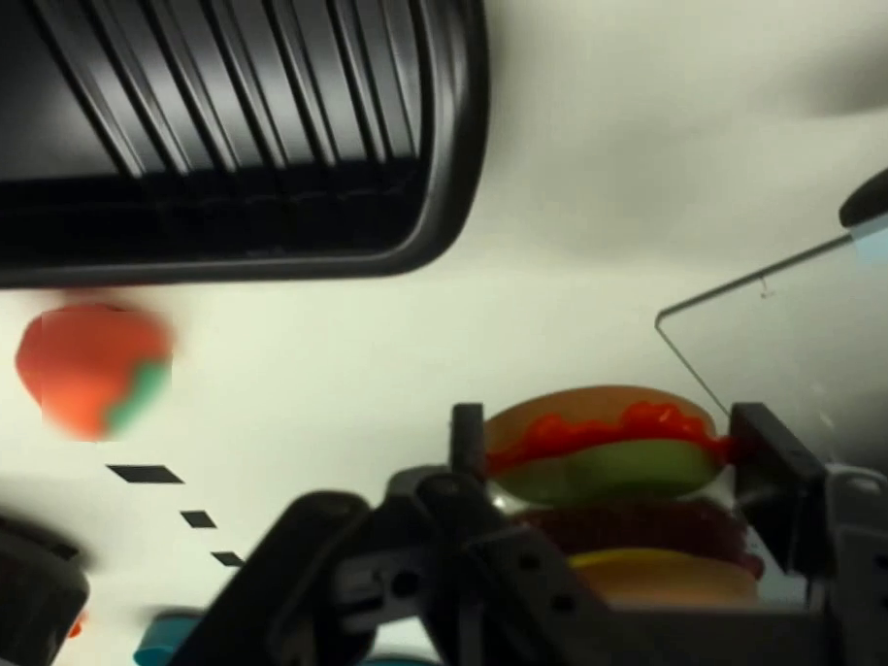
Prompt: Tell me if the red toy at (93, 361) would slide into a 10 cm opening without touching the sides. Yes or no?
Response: yes

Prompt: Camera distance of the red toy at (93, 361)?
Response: It's 27.5 cm away.

